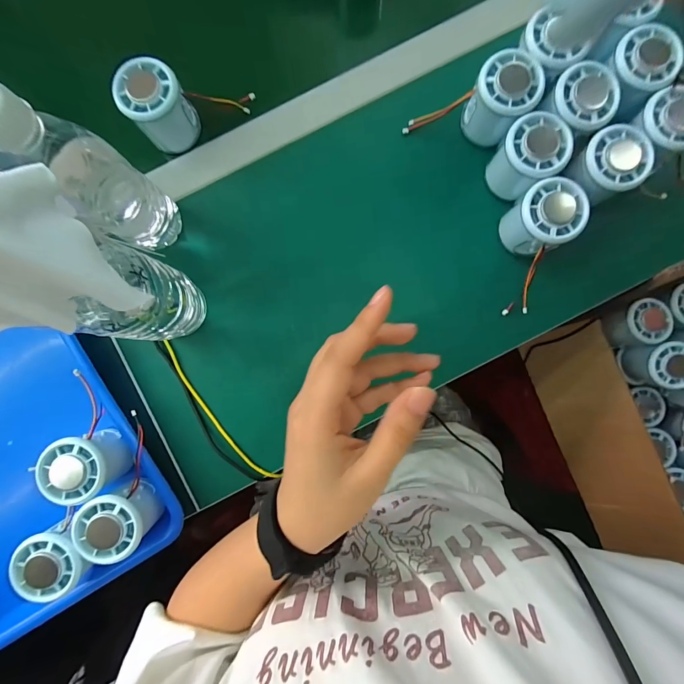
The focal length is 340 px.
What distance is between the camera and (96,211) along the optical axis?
0.299 meters

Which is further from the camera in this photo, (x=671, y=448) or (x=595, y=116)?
(x=671, y=448)

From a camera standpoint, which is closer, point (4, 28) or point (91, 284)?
point (91, 284)

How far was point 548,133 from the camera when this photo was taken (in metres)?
0.300

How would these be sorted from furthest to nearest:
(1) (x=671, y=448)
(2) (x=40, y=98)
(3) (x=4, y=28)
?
(2) (x=40, y=98) → (3) (x=4, y=28) → (1) (x=671, y=448)

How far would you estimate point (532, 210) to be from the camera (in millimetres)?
302

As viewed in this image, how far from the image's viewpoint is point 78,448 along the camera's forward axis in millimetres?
292

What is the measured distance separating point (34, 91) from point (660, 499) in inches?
44.17

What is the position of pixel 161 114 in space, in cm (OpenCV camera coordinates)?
(-16.5, -20.8, 31.3)

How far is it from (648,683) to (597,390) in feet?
1.212

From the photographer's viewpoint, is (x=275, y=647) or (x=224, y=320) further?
(x=224, y=320)

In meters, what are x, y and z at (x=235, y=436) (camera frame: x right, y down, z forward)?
(-0.108, 0.096, 0.348)

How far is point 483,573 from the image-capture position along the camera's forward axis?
0.220 meters

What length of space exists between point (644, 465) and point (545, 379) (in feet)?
0.482

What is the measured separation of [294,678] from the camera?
19.6 cm

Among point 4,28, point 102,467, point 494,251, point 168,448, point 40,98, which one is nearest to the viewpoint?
point 102,467

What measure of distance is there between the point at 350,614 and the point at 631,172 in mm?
418

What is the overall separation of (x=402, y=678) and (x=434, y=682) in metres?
0.016

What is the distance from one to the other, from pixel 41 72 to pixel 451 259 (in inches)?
30.39

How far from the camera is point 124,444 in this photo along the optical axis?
323mm

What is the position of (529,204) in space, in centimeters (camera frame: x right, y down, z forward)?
(16.4, -12.0, 30.0)

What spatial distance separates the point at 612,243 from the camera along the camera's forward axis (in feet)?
1.231

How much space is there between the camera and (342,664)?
19.3cm
